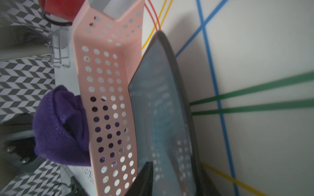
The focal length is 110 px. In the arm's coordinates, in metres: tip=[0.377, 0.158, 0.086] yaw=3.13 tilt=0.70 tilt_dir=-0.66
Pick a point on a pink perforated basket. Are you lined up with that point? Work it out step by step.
Pink perforated basket: at (105, 85)
Going straight down, the gripper lands at: (163, 163)
Error right in the image: about -0.129 m
Error up in the image: about 0.070 m
Image right, in the arm's axes = (cos(yaw), sin(yaw)) = (cos(3.13), sin(3.13)) = (-1.000, 0.012)
Image up, in the arm's axes = (-sin(yaw), cos(yaw)) = (-0.012, -1.000)
Move = error right * image right + error up * image up = -0.129 * (-1.000, 0.012) + 0.070 * (-0.012, -1.000) = (0.128, -0.072) m
New position = tip + move = (0.377, 0.158) + (0.128, -0.072) = (0.505, 0.086) m
Distance to move = sqrt(0.128^2 + (-0.072)^2) = 0.147 m
Lined up (within 0.02 m)? 0.147 >= 0.02, so no
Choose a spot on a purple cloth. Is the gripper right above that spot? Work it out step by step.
Purple cloth: at (57, 127)
Going straight down, the gripper lands at: (163, 163)
Error right in the image: about -0.124 m
Error up in the image: about 0.020 m
Image right, in the arm's axes = (cos(yaw), sin(yaw)) = (cos(3.13), sin(3.13)) = (-1.000, 0.012)
Image up, in the arm's axes = (-sin(yaw), cos(yaw)) = (-0.012, -1.000)
Move = error right * image right + error up * image up = -0.124 * (-1.000, 0.012) + 0.020 * (-0.012, -1.000) = (0.124, -0.021) m
New position = tip + move = (0.377, 0.158) + (0.124, -0.021) = (0.501, 0.137) m
Distance to move = sqrt(0.124^2 + (-0.021)^2) = 0.126 m
Lined up (within 0.02 m)? 0.126 >= 0.02, so no
